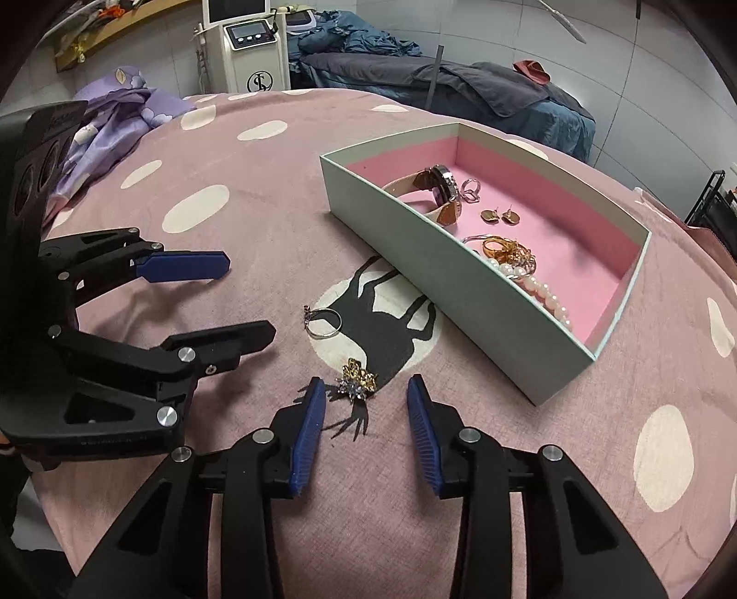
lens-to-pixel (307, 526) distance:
8.6 centimetres
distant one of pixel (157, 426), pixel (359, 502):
Pixel (359, 502)
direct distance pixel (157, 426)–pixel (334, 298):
11.5 centimetres
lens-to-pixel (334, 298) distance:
15.9 centimetres
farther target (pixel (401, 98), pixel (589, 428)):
Pixel (401, 98)
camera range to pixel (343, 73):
100.6 centimetres
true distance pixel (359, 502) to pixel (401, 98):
108.2 centimetres
